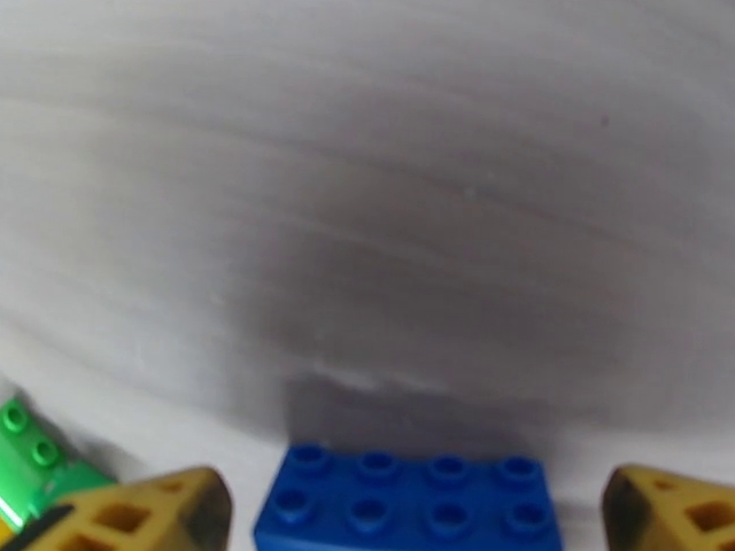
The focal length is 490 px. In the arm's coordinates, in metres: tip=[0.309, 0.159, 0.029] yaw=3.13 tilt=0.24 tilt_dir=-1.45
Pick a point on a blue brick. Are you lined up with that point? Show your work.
Blue brick: at (409, 524)
Going straight down, the gripper lands at: (433, 499)
Offset right in the image: about -0.005 m
Offset up in the image: about -0.003 m
Image right, in the arm's axes = (cos(yaw), sin(yaw)) = (cos(3.13), sin(3.13)) = (-1.000, 0.012)
Image up, in the arm's axes = (-sin(yaw), cos(yaw)) = (-0.012, -1.000)
Move = offset right * image right + offset up * image up = -0.005 * (-1.000, 0.012) + (-0.003) * (-0.012, -1.000) = (0.005, 0.003) m
New position = tip + move = (0.309, 0.159) + (0.005, 0.003) = (0.314, 0.162) m
Length of the move = sqrt(0.005^2 + 0.003^2) = 0.006 m
Lined up (within 0.02 m)? 0.006 < 0.02, so yes
